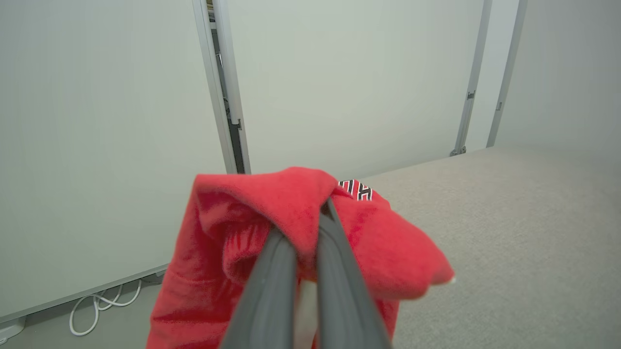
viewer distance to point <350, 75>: 30.3 inches
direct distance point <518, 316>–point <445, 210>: 8.1 inches
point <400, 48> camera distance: 31.9 inches
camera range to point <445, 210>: 17.4 inches
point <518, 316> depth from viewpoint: 10.3 inches
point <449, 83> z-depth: 38.7 inches
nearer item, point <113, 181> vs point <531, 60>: point <113, 181>
